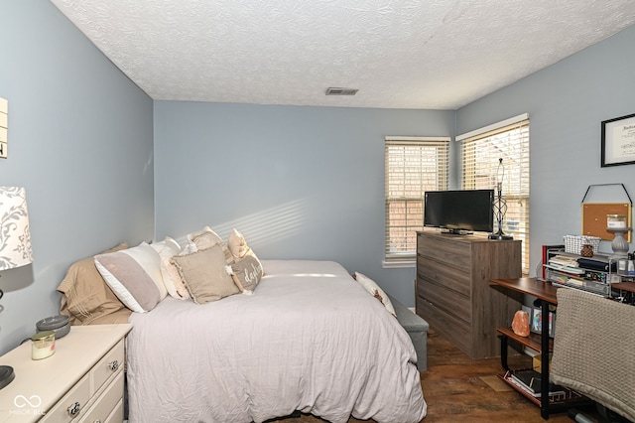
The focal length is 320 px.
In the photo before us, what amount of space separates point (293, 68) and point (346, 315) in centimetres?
209

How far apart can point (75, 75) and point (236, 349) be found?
6.83 feet

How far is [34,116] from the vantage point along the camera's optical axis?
1.77 m

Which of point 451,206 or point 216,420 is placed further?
point 451,206

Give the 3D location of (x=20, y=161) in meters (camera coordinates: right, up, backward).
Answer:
(-1.53, 0.26, -1.67)

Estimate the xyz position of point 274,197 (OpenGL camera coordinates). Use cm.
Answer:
(-52, 17, -393)

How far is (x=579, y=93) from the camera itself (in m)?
2.56

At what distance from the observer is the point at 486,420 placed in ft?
7.04

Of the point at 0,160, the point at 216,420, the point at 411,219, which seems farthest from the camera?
the point at 411,219

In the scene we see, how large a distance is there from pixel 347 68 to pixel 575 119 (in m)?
1.89

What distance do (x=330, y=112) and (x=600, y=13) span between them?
2.54m

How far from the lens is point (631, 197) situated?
2.21 m

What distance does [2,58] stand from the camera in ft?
5.07

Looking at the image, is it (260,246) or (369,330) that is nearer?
(369,330)

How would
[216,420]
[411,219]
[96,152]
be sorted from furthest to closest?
[411,219] → [96,152] → [216,420]

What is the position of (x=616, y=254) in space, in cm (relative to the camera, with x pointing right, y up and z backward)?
(193, -28, -209)

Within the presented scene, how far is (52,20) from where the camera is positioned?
1.91 m

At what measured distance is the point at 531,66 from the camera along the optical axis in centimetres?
283

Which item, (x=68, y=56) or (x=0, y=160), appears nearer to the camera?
(x=0, y=160)

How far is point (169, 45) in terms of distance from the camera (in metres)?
2.40

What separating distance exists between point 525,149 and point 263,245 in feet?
9.65

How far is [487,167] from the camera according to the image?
365 centimetres

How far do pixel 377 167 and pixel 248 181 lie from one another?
161 centimetres
